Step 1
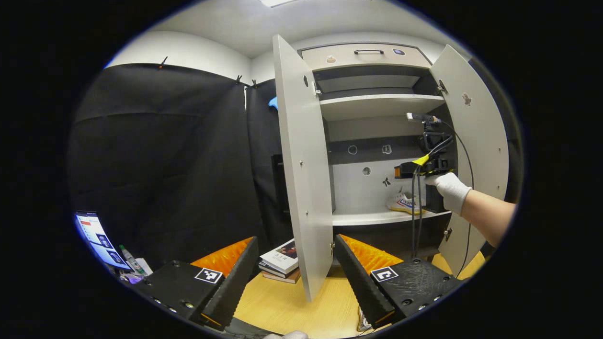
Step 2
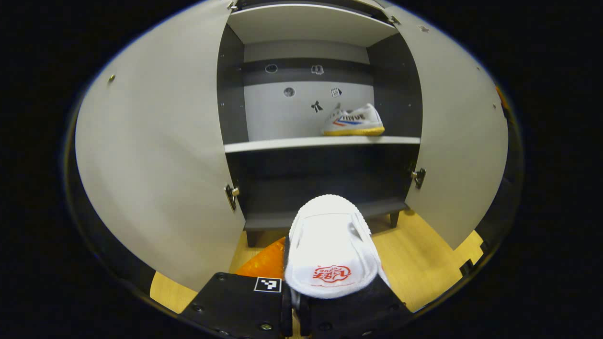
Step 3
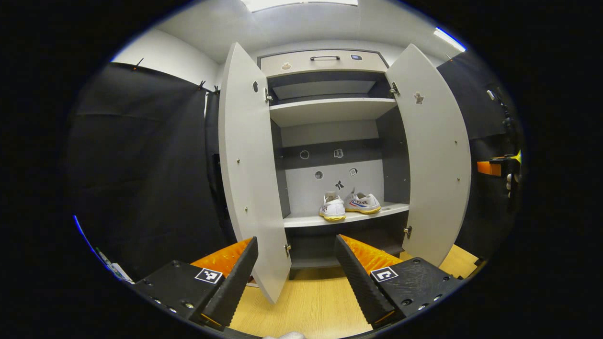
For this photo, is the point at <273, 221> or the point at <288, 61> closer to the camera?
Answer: the point at <273, 221>
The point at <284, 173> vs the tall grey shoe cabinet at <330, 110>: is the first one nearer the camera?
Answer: no
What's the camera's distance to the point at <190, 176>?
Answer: about 74 cm
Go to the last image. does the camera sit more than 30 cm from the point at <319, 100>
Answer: yes
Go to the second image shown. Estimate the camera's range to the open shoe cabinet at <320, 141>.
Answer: about 26 cm
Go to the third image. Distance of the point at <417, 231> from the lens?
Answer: about 34 cm
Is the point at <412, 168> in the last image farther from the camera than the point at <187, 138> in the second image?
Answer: yes
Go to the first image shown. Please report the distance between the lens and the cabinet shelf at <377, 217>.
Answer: about 43 cm
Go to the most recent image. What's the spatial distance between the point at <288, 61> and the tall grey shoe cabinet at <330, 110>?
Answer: about 29 cm
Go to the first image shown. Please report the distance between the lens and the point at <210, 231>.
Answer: about 68 cm
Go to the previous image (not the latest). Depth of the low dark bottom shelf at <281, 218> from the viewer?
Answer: about 32 cm
